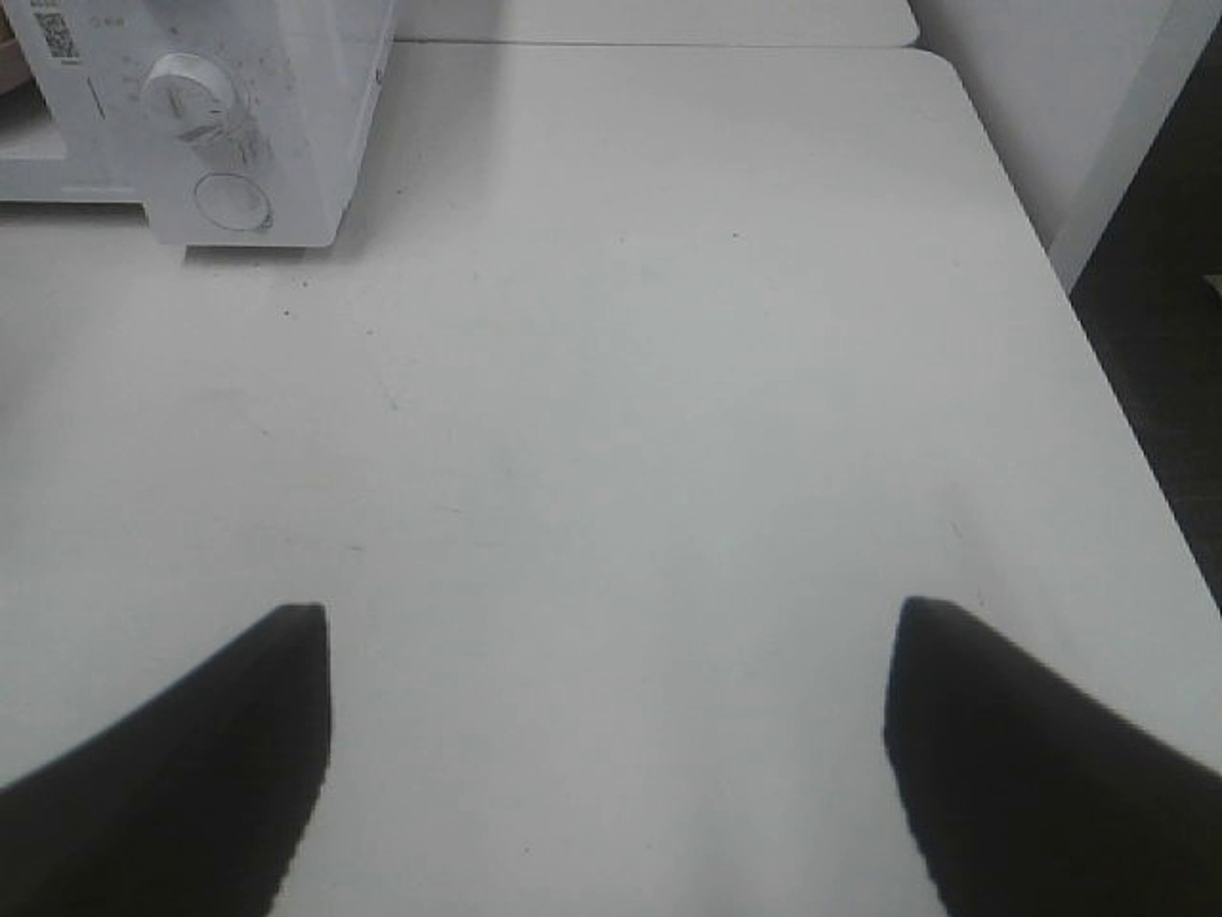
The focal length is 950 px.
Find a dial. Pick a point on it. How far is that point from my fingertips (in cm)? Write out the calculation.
Where the fingertips would meet: at (612, 669), depth ≈ 12.0 cm
Dial: at (193, 104), depth ≈ 42.8 cm
Ahead = object depth - fingertip depth = 42.8 - 12.0 = 30.8 cm
Right of the fingertips ≈ -18.6 cm
Down from the fingertips ≈ -17.2 cm
Distance = sqrt(ahead^2 + right^2 + down^2) = sqrt(30.8^2 + (-18.6)^2 + (-17.2)^2) = 39.9 cm
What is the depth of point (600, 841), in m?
0.34
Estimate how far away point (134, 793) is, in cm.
7.5
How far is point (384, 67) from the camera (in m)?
0.63
